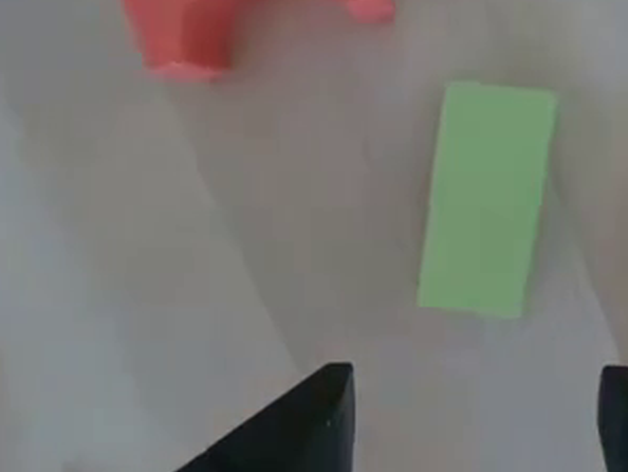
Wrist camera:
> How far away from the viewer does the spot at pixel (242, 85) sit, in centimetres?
Its depth is about 20.1 centimetres.
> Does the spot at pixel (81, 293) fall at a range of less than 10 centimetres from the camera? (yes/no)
no
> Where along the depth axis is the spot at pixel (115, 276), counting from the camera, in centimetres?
I'd say 22.2 centimetres.
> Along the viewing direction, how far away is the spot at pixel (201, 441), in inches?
It's about 8.9 inches away.
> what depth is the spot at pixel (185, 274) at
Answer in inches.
8.5 inches.
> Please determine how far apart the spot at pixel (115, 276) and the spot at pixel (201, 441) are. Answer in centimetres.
Somewhere around 6.0 centimetres.
